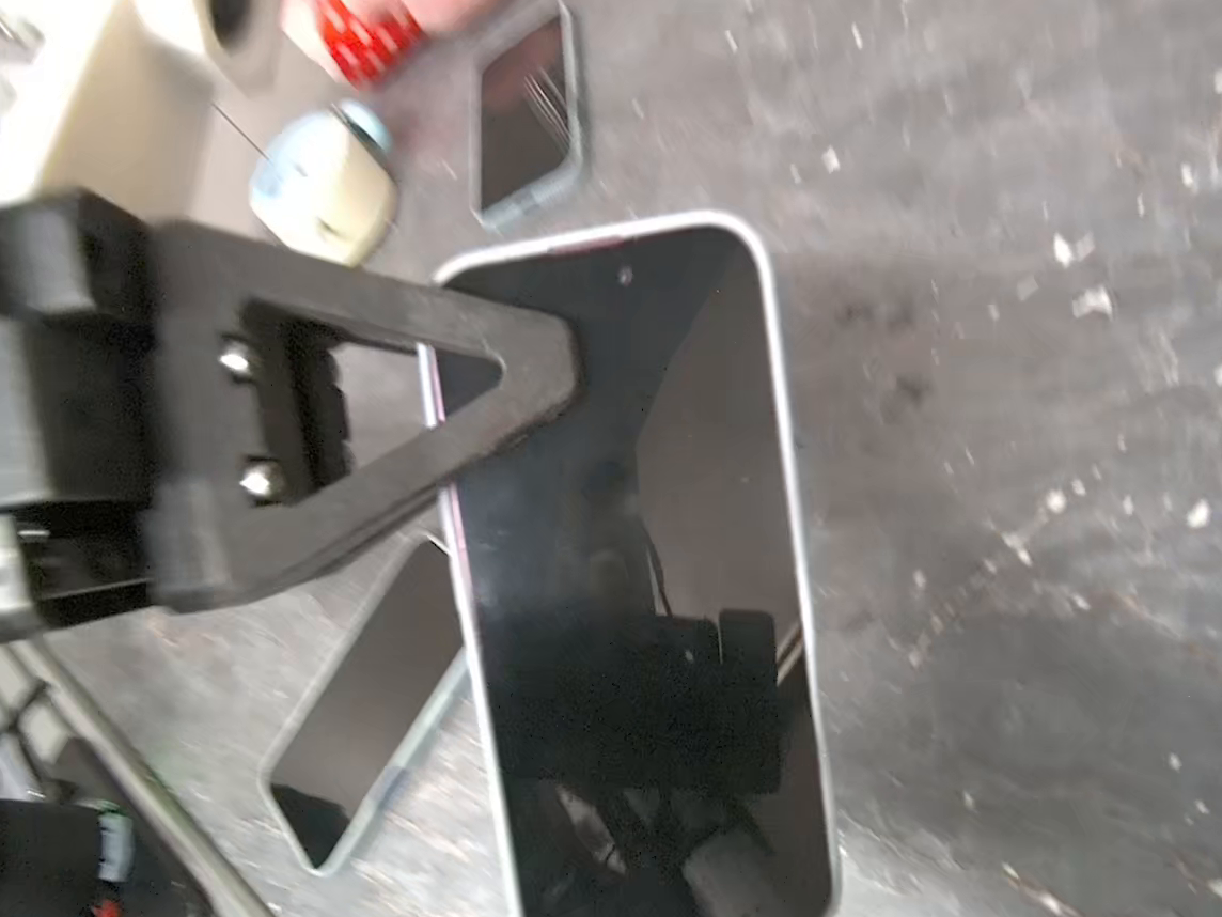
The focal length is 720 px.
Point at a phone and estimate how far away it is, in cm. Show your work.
Location: (627, 528)
Edge pixels: (460, 608), (804, 569)
Size in pixels = √((804 - 460)² + (608 - 569)²) = 346 px
True size ≈ 7.4 cm
Distance from the camera = focal length · true size / size in pixels = 720 · 7.4 / 346 = 15.4 cm
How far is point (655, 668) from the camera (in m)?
0.154
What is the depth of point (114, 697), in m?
0.470
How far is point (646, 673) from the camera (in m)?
0.155
